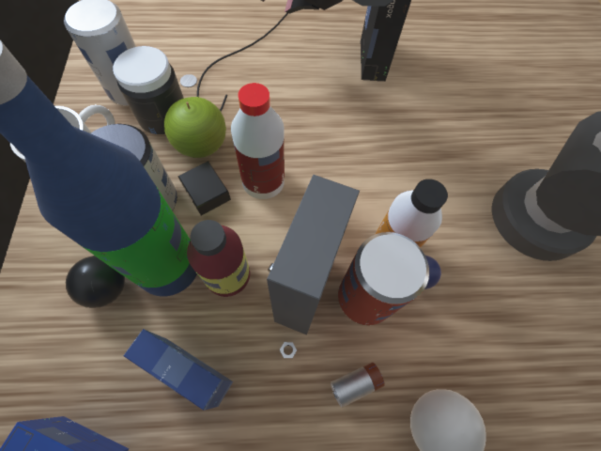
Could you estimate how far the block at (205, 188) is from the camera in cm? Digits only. 45.2
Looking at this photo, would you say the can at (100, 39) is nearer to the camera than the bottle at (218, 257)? nope
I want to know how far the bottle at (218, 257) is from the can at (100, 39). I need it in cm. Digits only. 31.4
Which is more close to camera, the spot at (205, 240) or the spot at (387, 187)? spot at (205, 240)
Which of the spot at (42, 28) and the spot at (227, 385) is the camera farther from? spot at (42, 28)
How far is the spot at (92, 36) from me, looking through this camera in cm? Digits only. 42.5
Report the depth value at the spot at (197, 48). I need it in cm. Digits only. 58.6
